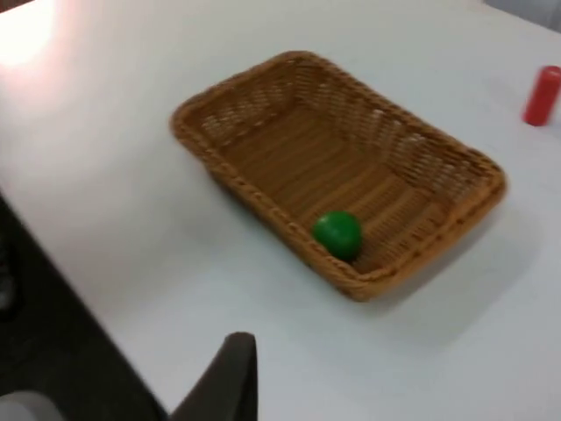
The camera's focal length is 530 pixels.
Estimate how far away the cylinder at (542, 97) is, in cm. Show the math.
True size ≈ 6.6 cm
Endpoints: (532, 125), (555, 66)
Size in the image = sqrt((555 - 532)^2 + (125 - 66)^2) = 63 px
Distance from the camera = focal length * true size / size in the image = 530 * 6.6 / 63 = 55.5 cm
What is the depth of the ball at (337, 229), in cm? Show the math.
True size ≈ 4.3 cm
Endpoints: (322, 215), (360, 251)
Size in the image = sqrt((360 - 322)^2 + (251 - 215)^2) = 52 px
Distance from the camera = focal length * true size / size in the image = 530 * 4.3 / 52 = 43.8 cm
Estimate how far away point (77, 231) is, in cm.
51.4
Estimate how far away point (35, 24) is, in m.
0.79
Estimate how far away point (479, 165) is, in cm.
46.7
